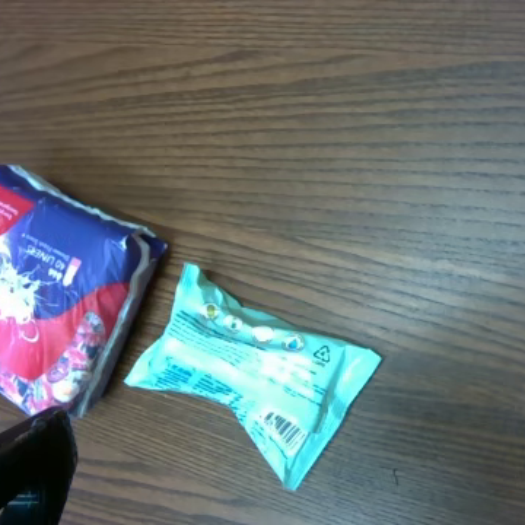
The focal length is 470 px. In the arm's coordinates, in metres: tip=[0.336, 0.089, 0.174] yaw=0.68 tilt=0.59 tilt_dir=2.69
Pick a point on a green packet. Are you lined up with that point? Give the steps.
Green packet: at (232, 356)
Where the gripper would land: (388, 353)
Offset right in the picture ≈ -0.084 m
Offset up in the picture ≈ -0.002 m
Picture right, in the arm's axes = (cos(yaw), sin(yaw)) = (cos(0.68), sin(0.68)) = (0.778, 0.629)
Picture up, in the arm's axes = (-sin(yaw), cos(yaw)) = (-0.629, 0.778)
Move = offset right × picture right + offset up × picture up = -0.084 × (0.778, 0.629) + (-0.002) × (-0.629, 0.778) = (-0.064, -0.054) m
Target = tip + move = (0.336, 0.089) + (-0.064, -0.054) = (0.272, 0.035) m
Length of the move = √((-0.064)² + (-0.054)²) = 0.084 m
Lined up (within 0.02 m)? 0.084 ≥ 0.02, so no
